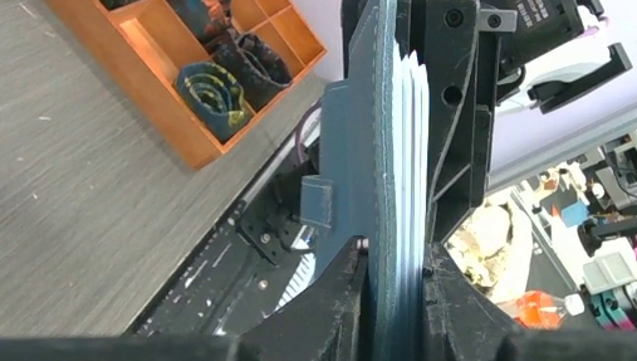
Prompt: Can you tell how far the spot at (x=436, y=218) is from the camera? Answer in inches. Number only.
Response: 10

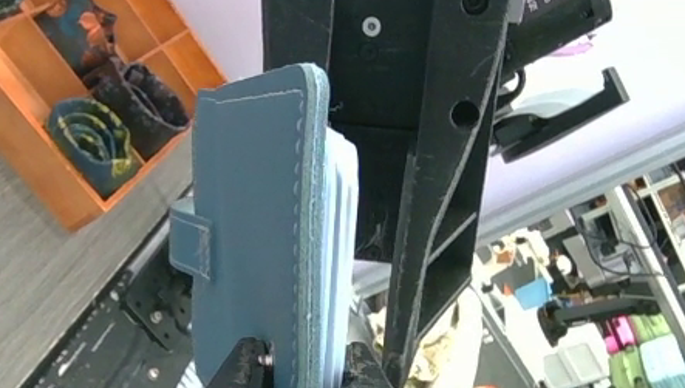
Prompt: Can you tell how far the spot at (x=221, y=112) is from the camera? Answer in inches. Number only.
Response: 5

